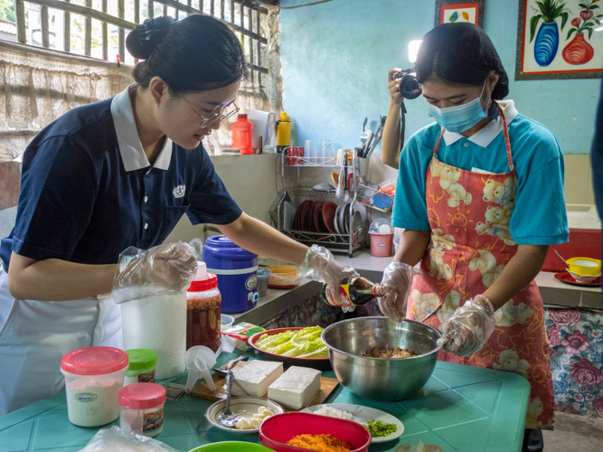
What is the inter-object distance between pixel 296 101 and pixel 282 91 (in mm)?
152

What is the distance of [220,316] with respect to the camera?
1.59 m

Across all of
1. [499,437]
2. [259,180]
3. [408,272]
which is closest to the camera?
[499,437]

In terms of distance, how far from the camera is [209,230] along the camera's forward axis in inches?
120

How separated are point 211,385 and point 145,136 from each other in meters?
0.73

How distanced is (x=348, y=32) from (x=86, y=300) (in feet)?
9.72

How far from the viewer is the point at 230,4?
137 inches

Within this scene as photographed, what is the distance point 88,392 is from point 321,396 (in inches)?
21.6

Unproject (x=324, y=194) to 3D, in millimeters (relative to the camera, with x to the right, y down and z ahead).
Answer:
(170, -235, 3797)

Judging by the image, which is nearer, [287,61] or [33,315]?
[33,315]

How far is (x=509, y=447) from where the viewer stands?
41.4 inches

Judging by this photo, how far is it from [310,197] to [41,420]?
2.91 m

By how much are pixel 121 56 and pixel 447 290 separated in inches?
80.0

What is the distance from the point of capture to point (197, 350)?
52.0 inches

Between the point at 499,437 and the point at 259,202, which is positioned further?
the point at 259,202

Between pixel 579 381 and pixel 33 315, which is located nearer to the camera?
pixel 33 315

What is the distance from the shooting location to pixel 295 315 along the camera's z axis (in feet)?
9.68

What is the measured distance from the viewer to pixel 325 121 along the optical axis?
386 cm

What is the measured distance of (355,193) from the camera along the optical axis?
3523 mm

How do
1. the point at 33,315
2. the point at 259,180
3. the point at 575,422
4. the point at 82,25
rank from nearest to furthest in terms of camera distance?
the point at 33,315 < the point at 82,25 < the point at 575,422 < the point at 259,180

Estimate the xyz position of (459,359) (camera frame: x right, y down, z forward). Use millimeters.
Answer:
(525, 442, 1674)

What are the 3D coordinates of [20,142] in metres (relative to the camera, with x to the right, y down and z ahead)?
(-1.14, -0.34, 2.04)

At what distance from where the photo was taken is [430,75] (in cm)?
158
